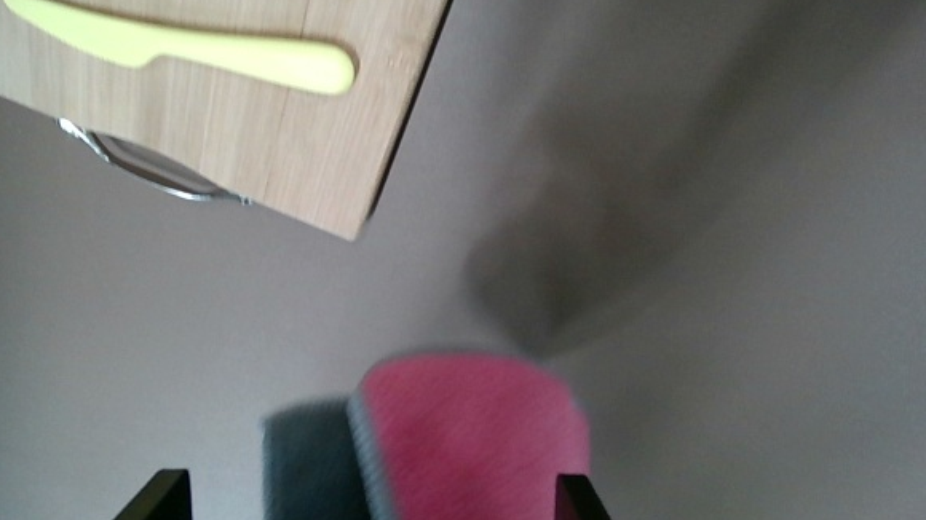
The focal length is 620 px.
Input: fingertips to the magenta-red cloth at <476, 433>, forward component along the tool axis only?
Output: About 4.6cm.
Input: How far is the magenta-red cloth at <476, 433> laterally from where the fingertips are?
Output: Right by 3.1cm.
